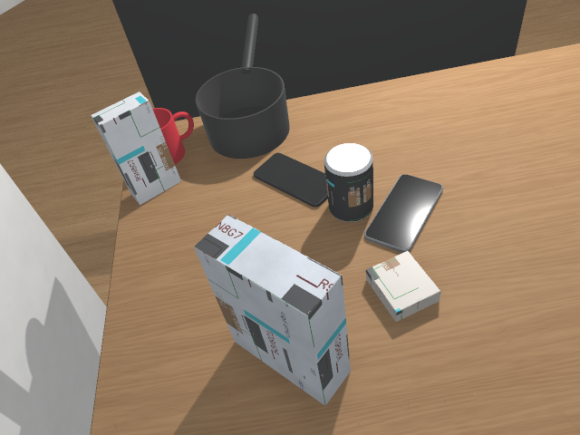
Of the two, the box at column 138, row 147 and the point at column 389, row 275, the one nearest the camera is the point at column 389, row 275.
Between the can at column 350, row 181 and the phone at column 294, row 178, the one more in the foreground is the can.
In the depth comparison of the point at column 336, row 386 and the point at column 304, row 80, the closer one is the point at column 336, row 386.
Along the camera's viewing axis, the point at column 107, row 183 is 90.7 inches out.
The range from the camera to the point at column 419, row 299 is 26.5 inches.
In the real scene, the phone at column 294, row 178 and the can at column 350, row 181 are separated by 6.6 inches, point to point.
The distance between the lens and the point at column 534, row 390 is 23.6 inches.
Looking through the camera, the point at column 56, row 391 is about 45.4 inches away.
